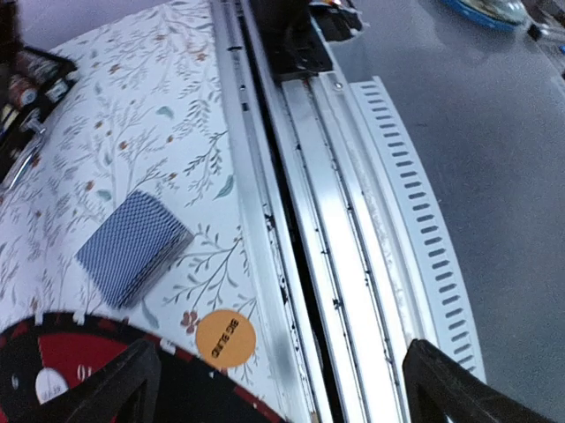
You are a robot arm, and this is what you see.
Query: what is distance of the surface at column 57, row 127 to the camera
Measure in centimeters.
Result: 30.8 centimeters.
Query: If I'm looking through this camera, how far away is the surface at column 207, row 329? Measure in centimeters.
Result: 22.2 centimeters.
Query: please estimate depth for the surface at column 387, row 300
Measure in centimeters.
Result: 22.4 centimeters.
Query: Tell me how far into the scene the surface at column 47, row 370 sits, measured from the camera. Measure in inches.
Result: 8.0 inches.
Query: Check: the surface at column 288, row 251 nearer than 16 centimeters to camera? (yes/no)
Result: No.
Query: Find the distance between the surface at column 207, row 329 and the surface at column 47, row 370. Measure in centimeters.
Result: 18.3 centimeters.
